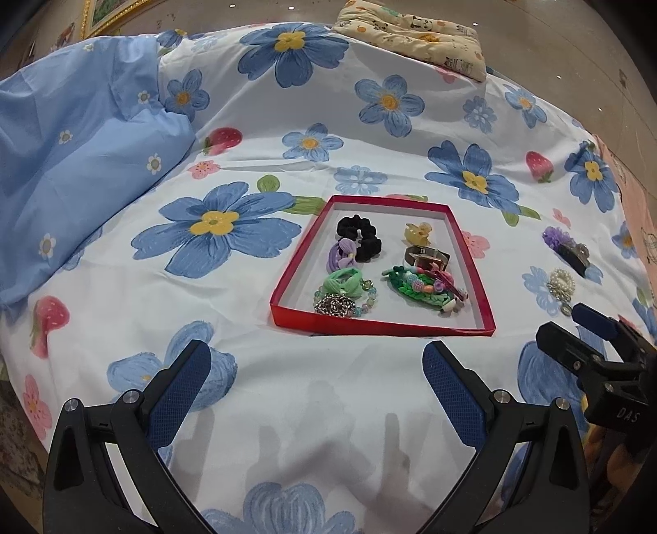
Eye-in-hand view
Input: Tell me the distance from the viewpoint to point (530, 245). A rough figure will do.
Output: About 34 cm.
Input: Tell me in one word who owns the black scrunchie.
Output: Unknown
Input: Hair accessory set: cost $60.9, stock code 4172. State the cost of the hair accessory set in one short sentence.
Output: The hair accessory set costs $60.9.
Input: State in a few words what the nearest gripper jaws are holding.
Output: Nothing, they are open and empty.
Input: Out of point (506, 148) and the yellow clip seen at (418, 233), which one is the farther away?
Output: Point (506, 148).
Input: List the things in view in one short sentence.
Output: A shallow box of hair ties and other small accessories sits on a floral bedsheet, with more accessories beside it, folded fabric behind it and gripper jaws in front.
